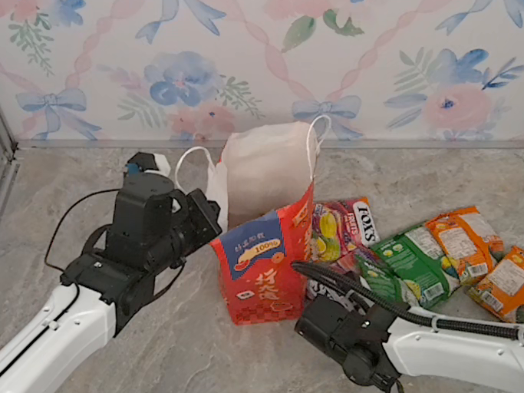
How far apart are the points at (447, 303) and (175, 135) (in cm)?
65.5
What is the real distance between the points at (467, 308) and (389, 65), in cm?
48.1
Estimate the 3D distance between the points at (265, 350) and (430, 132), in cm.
63.1
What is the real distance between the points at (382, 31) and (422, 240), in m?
0.395
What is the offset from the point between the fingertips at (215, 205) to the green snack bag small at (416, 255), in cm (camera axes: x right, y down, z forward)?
34.7, 9.1, 19.2
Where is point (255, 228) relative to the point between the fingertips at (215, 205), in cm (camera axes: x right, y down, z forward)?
5.8, 3.1, -4.4
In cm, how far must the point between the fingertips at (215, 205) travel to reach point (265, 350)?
27.1
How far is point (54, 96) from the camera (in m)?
1.180
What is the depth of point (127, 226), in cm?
61.7
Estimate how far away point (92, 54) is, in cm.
109.9
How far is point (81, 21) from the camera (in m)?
1.046
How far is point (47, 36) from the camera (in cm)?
106.6
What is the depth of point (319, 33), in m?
1.064
